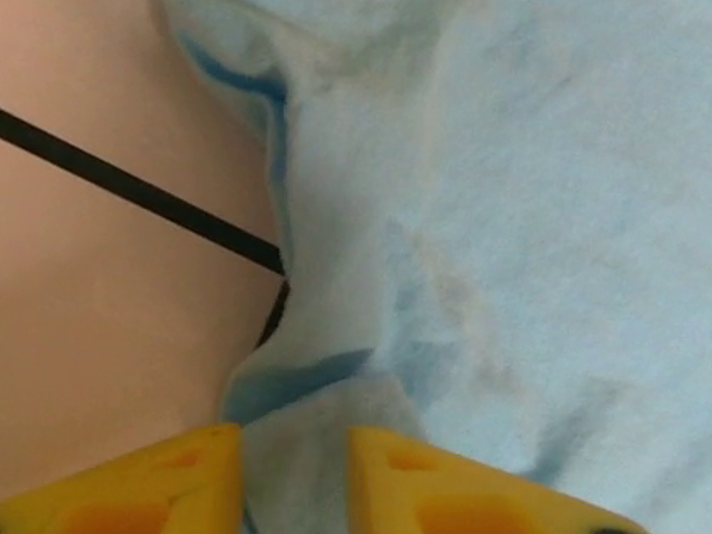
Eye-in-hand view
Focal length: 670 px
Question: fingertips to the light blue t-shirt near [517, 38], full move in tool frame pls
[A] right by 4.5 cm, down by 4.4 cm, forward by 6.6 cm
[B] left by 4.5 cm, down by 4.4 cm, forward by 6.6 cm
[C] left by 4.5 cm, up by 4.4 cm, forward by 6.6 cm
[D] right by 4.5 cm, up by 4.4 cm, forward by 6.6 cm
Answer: D

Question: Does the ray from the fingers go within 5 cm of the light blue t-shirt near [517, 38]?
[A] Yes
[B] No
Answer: B

